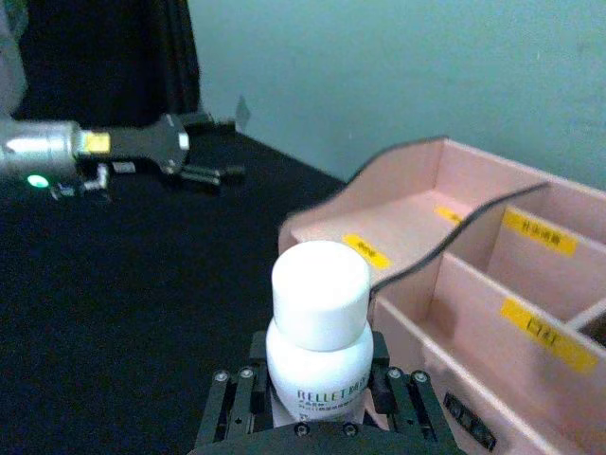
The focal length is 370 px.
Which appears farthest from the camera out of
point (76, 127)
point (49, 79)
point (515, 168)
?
point (49, 79)

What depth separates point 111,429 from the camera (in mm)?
256

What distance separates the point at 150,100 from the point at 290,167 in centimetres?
48.7

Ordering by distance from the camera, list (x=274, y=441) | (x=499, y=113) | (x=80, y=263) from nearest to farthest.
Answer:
(x=274, y=441) < (x=499, y=113) < (x=80, y=263)

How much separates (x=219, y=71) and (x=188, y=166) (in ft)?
1.970

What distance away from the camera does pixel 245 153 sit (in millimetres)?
738

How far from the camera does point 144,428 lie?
0.256 meters

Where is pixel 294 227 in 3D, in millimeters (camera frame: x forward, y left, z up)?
(321, 5, 0)

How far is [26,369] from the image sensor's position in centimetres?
29.7

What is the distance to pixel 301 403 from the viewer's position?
131 millimetres

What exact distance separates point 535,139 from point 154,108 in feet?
2.821

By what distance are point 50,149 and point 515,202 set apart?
38.2cm

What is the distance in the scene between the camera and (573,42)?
31.9 centimetres

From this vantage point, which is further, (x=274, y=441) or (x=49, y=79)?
(x=49, y=79)

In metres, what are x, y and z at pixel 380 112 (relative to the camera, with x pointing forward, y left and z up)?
(0.517, -0.110, 0.160)

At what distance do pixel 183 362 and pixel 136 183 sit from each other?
39.4cm

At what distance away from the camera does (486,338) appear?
0.236 metres

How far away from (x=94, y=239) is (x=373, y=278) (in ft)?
1.206

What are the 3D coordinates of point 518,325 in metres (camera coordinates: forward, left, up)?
(0.214, -0.126, -0.057)

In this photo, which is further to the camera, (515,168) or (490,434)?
(515,168)

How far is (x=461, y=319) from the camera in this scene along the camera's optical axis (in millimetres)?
251

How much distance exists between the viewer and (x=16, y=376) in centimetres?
29.1
